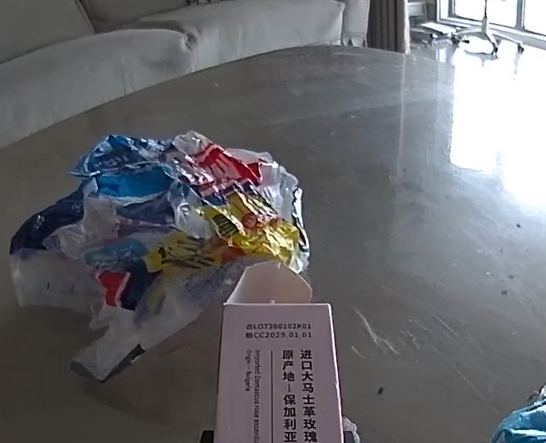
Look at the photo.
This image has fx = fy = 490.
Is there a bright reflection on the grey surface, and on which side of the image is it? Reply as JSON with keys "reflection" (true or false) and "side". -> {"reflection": true, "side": "right"}
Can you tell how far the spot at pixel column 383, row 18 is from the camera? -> 2.023 m
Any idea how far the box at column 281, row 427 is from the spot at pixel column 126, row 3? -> 1.924 m
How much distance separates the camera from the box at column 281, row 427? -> 0.092 m
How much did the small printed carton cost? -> Can't tell from the photo.
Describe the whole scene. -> A crumpled, colourful plastic wrapper and a small pale carton with Chinese printing and an open flap are in front of the camera on a smooth grey surface. A light-coloured sofa is behind them on the left. Bright light comes in at the upper right, near a wheeled stand base.
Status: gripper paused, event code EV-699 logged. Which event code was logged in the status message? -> EV-699
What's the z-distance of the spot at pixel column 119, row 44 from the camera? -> 1.273 m
